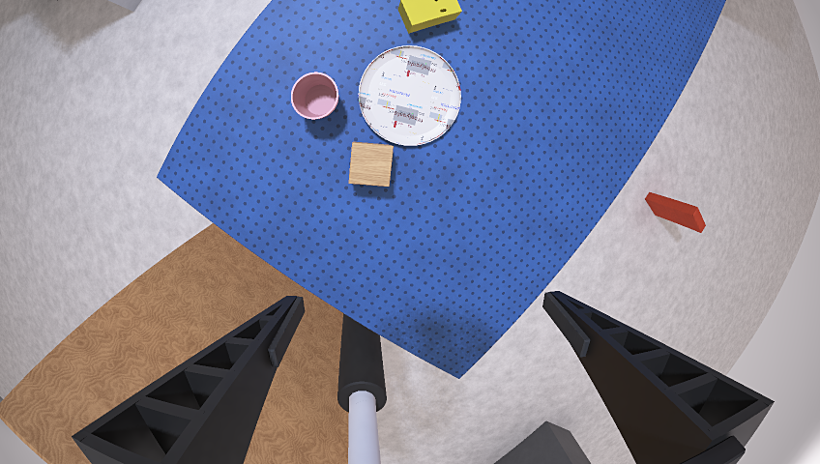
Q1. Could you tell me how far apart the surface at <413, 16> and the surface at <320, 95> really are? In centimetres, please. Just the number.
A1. 16

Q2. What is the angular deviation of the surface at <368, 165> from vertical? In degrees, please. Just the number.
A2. 90

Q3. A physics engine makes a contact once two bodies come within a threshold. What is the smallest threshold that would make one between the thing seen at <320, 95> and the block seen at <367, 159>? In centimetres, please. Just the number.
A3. 5

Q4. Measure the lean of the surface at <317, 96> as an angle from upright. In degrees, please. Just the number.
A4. 90

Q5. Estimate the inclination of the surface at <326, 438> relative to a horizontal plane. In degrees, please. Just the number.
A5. 90

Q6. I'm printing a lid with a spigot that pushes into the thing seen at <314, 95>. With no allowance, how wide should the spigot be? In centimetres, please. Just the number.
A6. 5

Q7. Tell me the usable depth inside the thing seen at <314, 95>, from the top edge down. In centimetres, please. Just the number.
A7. 5

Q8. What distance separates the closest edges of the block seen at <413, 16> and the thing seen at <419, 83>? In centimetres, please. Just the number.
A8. 2

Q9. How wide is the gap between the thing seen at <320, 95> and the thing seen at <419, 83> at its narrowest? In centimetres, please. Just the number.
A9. 3

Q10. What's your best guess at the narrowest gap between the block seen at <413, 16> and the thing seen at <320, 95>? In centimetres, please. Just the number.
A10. 12

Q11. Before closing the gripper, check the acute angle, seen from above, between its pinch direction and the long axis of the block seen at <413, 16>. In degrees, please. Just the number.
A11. 22

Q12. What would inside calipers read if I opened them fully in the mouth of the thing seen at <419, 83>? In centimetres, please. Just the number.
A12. 14

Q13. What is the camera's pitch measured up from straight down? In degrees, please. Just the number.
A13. 18

